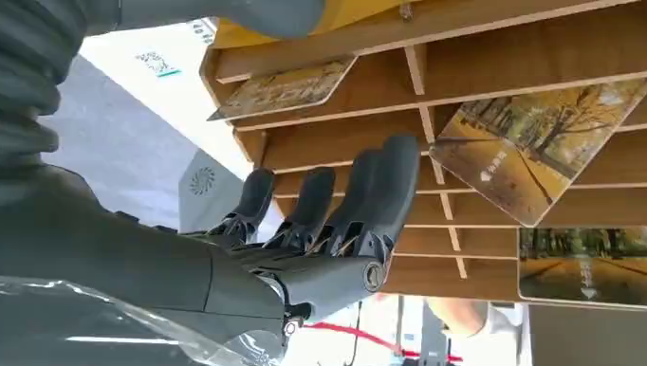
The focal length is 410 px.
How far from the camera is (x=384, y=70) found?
0.607 feet

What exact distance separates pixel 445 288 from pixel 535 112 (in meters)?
0.127

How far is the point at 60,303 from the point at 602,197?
0.700ft

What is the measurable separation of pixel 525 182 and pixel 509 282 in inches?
3.83

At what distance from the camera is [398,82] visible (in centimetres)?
17.8

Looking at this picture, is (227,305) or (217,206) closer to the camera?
(227,305)

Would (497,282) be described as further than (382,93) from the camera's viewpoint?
Yes

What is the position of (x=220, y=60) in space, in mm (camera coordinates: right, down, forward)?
(-51, -61, 203)

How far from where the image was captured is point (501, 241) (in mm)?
221

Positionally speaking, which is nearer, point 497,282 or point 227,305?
point 227,305

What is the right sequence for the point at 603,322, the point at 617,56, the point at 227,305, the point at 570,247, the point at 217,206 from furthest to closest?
the point at 217,206
the point at 603,322
the point at 570,247
the point at 617,56
the point at 227,305

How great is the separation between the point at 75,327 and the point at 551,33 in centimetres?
17.7

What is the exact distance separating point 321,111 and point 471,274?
13.8 cm

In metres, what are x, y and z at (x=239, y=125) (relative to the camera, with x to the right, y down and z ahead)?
(-0.044, -0.030, 0.215)

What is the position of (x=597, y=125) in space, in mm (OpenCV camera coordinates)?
(103, -22, 151)

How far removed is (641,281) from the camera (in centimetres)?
16.5

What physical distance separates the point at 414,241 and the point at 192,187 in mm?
1137

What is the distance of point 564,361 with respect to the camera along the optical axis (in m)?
0.287

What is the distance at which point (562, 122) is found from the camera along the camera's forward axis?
6.19 inches

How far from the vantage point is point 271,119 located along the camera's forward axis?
0.675ft

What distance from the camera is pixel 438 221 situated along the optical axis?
8.45 inches

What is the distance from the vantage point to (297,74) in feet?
0.569

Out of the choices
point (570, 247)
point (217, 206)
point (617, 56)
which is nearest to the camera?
point (617, 56)
